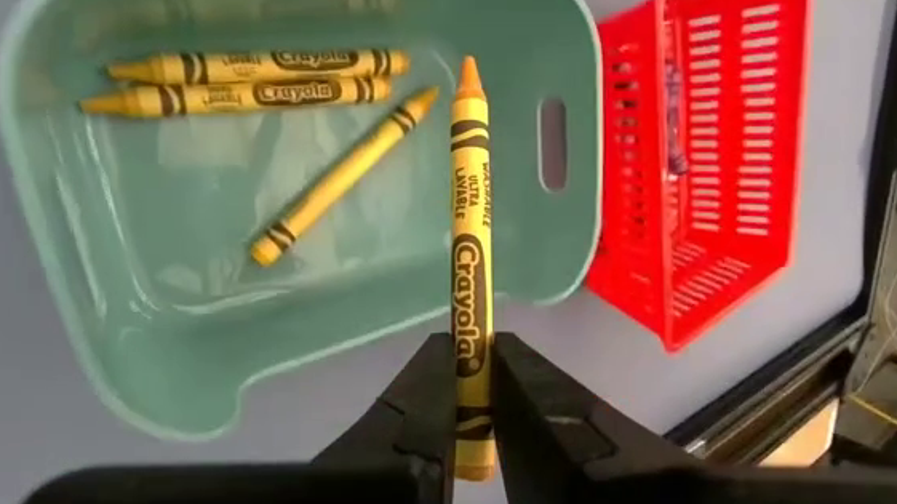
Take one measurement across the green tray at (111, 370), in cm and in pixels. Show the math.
Physical size ≈ 15.9 cm
Opposite edges: (24, 212), (598, 212)
Apparent size = 598 - 24 = 574 px
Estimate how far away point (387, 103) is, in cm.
19.1
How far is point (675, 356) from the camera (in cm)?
33.9
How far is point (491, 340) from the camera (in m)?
0.103
